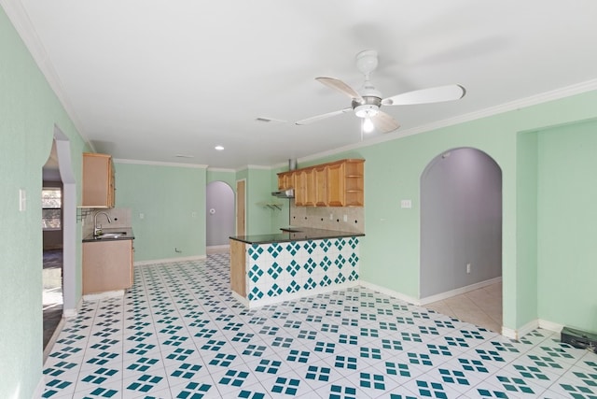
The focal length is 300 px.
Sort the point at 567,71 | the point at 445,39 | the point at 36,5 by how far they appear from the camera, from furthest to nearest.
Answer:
the point at 567,71 → the point at 445,39 → the point at 36,5

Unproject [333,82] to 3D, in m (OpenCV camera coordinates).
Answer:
(0.20, -0.67, 1.71)

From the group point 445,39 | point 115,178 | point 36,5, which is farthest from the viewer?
point 115,178

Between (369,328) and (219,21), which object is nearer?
(219,21)

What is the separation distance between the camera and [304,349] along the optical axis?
111 inches

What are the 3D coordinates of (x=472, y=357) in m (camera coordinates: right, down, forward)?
(1.55, 1.40, 2.67)

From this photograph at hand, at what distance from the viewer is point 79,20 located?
1.68 meters

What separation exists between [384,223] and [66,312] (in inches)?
172

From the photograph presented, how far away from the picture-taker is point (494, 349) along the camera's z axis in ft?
9.27

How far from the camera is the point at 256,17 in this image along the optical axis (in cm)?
165

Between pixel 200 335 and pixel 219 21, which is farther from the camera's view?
pixel 200 335

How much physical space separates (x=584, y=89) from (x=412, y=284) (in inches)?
109

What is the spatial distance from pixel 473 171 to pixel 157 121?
15.4ft

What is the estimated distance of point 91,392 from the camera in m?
2.16

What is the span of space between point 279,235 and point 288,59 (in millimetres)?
3098

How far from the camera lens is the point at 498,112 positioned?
314cm

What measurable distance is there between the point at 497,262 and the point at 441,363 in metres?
3.37

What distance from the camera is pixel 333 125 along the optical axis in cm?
388

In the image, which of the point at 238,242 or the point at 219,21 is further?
the point at 238,242

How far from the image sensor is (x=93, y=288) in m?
4.30

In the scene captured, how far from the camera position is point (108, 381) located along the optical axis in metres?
2.30

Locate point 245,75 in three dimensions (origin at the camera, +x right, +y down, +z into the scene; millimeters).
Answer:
(-417, -982, 2371)

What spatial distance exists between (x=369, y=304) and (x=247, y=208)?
14.3 ft
